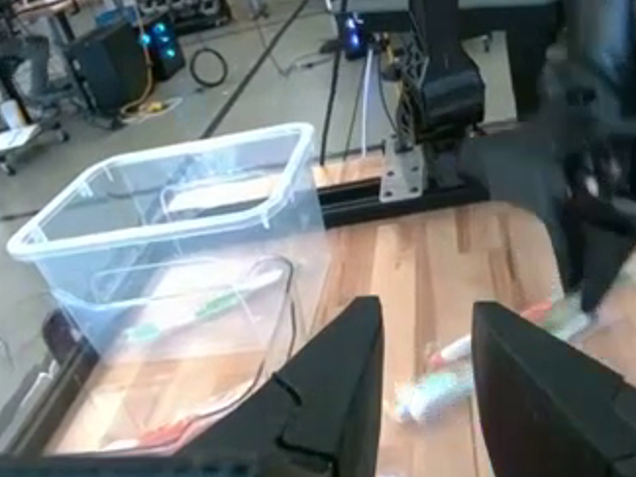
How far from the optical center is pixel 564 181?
30.7cm

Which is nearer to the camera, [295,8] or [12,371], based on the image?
[12,371]

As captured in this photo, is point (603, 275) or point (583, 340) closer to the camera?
point (603, 275)

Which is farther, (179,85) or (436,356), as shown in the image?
(179,85)

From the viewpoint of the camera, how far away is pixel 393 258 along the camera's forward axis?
0.652 metres

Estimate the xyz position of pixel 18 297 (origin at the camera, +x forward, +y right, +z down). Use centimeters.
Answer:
(273.7, -123.2, 24.2)

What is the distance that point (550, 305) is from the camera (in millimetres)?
521

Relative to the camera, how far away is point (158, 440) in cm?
52.0

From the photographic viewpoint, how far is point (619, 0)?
0.968ft

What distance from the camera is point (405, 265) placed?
0.635m

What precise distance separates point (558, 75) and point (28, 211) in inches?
141.09

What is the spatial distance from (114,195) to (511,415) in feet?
2.163

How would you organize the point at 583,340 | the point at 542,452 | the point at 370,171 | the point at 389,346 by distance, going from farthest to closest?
the point at 370,171 > the point at 389,346 > the point at 583,340 > the point at 542,452

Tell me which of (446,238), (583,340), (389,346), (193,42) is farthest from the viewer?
(193,42)

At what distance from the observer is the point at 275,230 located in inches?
20.23

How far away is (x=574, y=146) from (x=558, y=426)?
0.266 metres

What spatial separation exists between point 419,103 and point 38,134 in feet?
13.230

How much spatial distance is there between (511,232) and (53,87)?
4517 mm

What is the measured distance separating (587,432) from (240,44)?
5.377 m

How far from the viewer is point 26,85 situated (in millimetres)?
4463

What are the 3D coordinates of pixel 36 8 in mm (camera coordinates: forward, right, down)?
(4209, -1822, -1494)

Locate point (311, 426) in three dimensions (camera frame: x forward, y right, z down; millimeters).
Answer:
(65, -1, 19)

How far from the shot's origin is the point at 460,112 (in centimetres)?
63.9
